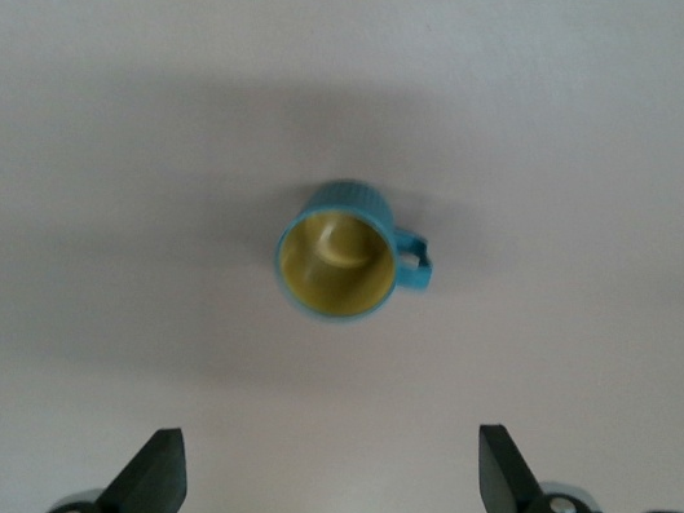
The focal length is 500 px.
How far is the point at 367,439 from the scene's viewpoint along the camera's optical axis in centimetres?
49.7

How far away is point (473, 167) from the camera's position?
15.35 inches

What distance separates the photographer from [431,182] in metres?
0.398

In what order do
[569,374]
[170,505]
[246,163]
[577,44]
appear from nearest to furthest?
[170,505] < [577,44] < [246,163] < [569,374]

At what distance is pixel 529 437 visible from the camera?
1.556 ft

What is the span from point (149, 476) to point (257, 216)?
31.1cm

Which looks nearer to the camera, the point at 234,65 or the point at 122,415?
the point at 234,65

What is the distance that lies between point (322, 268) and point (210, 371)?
6.39 inches

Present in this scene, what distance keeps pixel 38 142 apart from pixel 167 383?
245 mm

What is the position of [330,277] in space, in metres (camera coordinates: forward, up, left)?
(0.416, -0.017, 0.009)

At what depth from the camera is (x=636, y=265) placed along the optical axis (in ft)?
1.320

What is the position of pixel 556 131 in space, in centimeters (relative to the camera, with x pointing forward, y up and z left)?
(37.3, 9.6, -16.4)

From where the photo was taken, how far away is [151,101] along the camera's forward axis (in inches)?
15.76

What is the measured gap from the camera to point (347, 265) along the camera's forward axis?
16.89 inches

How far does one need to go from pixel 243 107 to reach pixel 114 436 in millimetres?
369

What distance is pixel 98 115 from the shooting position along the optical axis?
0.409m

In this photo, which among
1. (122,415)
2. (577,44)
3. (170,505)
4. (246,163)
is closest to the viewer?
(170,505)

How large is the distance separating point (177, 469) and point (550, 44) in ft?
1.171

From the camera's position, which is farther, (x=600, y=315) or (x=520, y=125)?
(x=600, y=315)

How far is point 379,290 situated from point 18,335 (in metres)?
0.371

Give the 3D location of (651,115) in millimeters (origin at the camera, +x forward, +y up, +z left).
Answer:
(360, 106, -231)

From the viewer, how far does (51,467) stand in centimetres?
55.6
